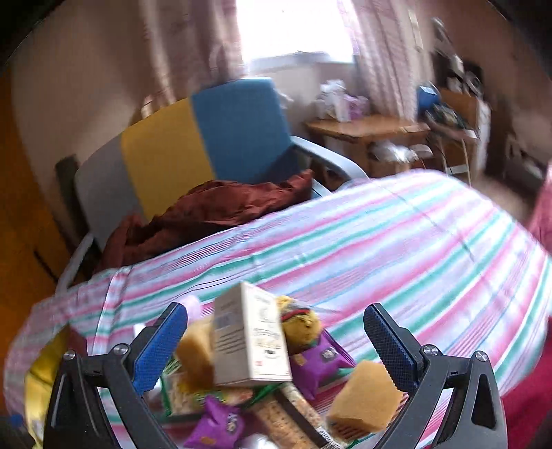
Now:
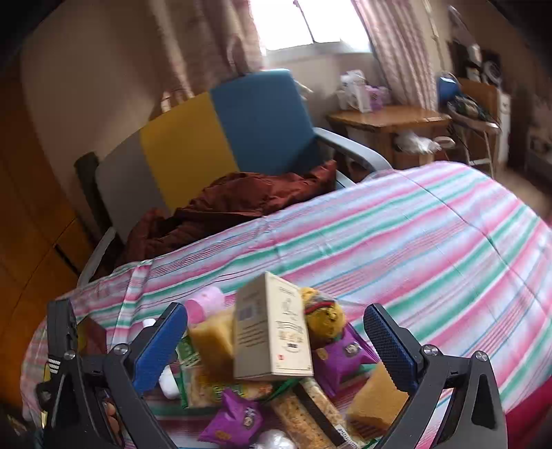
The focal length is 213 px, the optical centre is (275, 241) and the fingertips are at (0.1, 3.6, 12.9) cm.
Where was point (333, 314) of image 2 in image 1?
[308, 321]
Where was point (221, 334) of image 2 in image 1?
[200, 342]
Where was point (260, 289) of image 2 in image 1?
[237, 297]
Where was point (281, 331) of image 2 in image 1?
[259, 338]
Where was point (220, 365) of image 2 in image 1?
[200, 372]
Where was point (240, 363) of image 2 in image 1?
[220, 370]
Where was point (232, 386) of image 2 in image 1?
[213, 393]
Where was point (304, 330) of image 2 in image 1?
[280, 337]
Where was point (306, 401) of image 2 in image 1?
[286, 405]
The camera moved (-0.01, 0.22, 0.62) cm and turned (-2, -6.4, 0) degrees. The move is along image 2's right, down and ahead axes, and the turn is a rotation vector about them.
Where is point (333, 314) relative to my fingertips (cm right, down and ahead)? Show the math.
Same point in image 1: (308, 321)
Lens distortion: small
Corrected for the turn = (308, 321) rotated by (2, 6.4, 0) degrees = (332, 314)
Shift in x = 332 - 333 = -1 px, too small to triangulate
Estimated depth ≈ 19.3 cm
Right of the camera ≈ 5.7 cm
Down from the camera ≈ 7.1 cm
Offset = (right, down, depth) - fingertips = (5.7, 7.1, 19.3) - (0.1, 3.6, 12.9) = (5.6, 3.5, 6.4) cm
Between the fingers? no
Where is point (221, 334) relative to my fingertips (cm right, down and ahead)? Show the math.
Same point in image 1: (200, 342)
Lens distortion: too large to triangulate
Estimated depth ≈ 17.8 cm
Right of the camera ≈ -4.9 cm
Down from the camera ≈ 8.5 cm
Offset = (right, down, depth) - fingertips = (-4.9, 8.5, 17.8) - (0.1, 3.6, 12.9) = (-5.0, 4.9, 4.9) cm
Between the fingers? no
